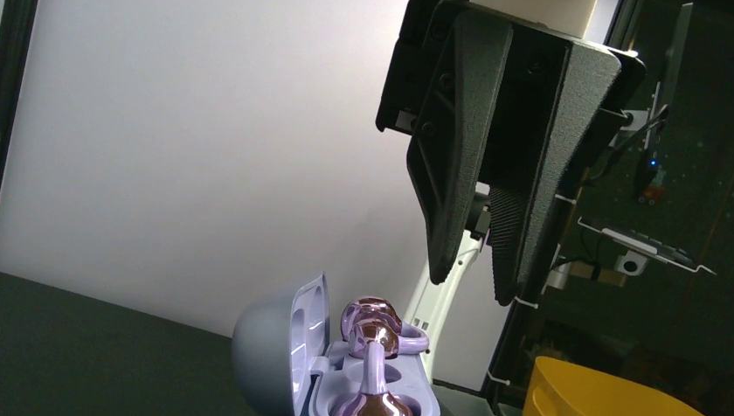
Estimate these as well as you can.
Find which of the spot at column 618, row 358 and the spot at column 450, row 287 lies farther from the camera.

the spot at column 618, row 358

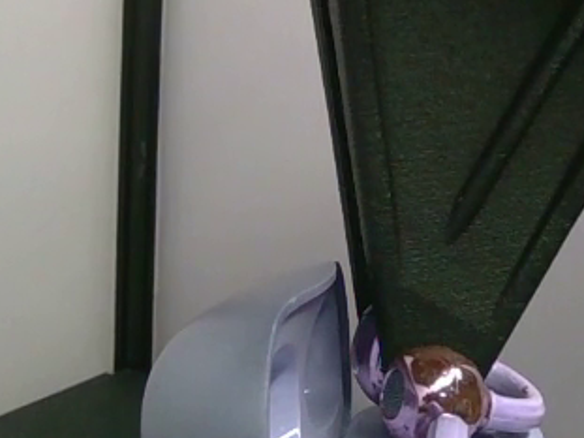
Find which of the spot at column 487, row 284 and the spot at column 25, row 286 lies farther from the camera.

the spot at column 25, row 286

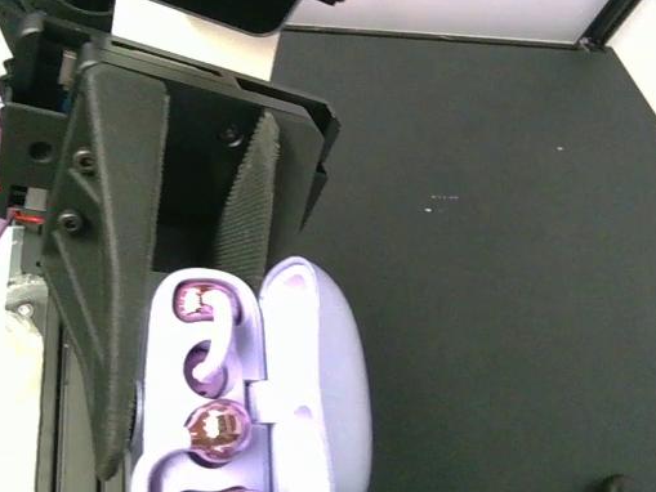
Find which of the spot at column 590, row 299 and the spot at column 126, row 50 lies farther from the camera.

the spot at column 590, row 299

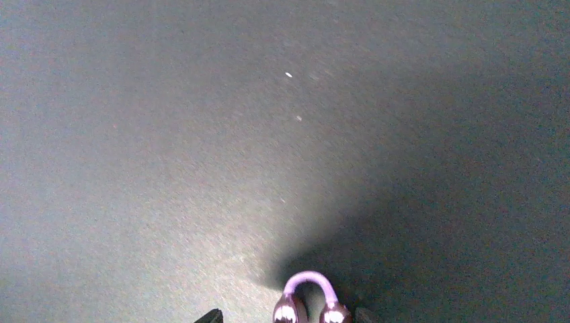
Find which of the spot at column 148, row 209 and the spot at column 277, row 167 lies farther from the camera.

the spot at column 148, row 209

